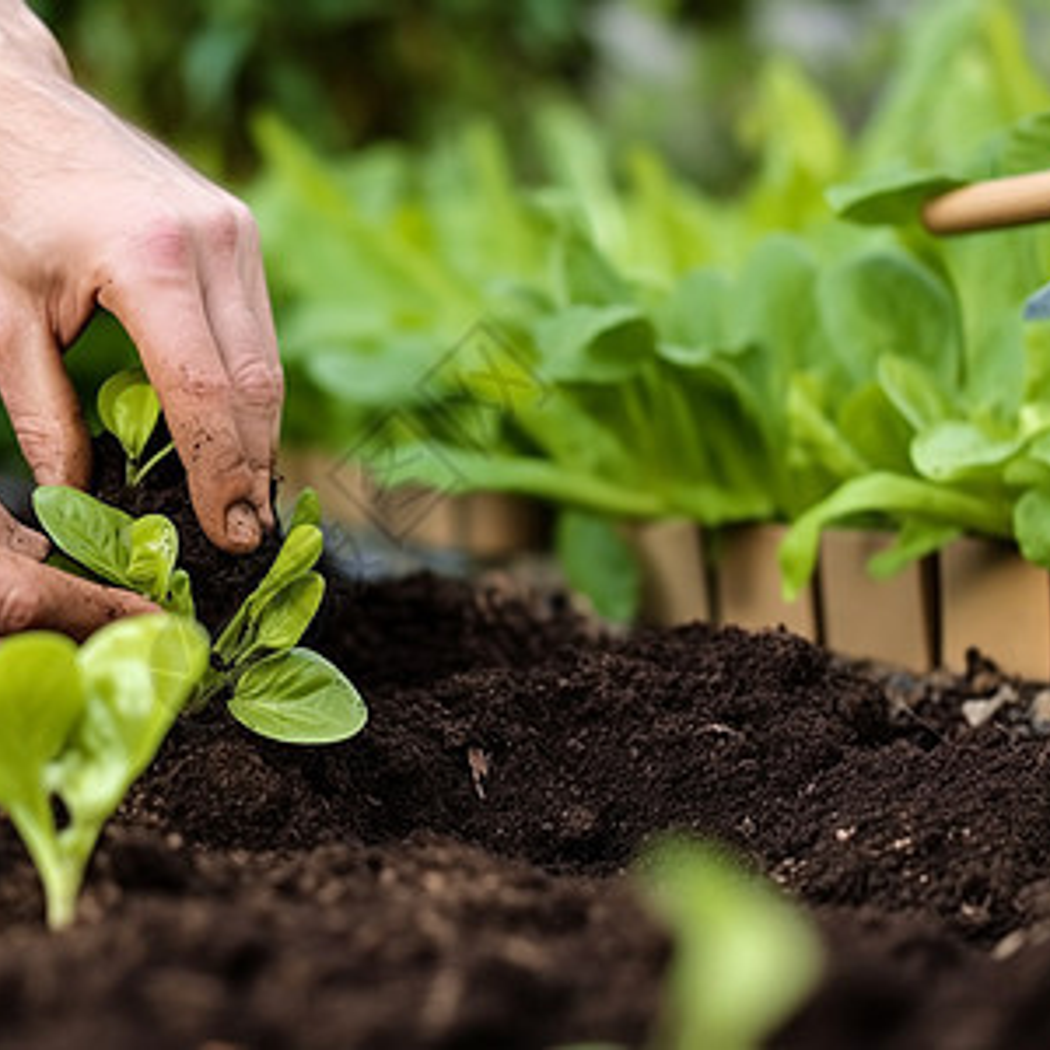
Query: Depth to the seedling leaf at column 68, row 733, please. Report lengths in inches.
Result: I'd estimate 24.5 inches.
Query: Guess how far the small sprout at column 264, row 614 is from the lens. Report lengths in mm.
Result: The small sprout at column 264, row 614 sits about 750 millimetres away.
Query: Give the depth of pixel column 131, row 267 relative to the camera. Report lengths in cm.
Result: About 74.5 centimetres.
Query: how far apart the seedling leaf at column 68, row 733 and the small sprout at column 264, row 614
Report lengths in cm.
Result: They're about 13.5 centimetres apart.
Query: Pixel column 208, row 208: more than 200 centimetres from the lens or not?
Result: no
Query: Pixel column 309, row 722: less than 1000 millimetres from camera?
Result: yes
